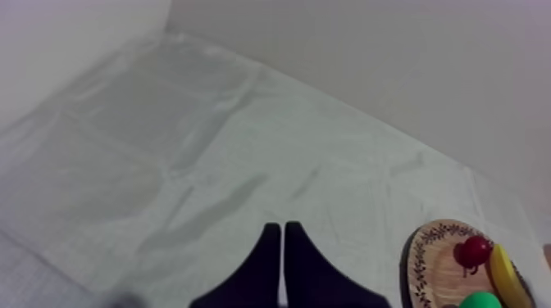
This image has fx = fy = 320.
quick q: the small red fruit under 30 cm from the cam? No.
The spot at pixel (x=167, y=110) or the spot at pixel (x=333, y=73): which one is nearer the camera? spot at pixel (x=167, y=110)
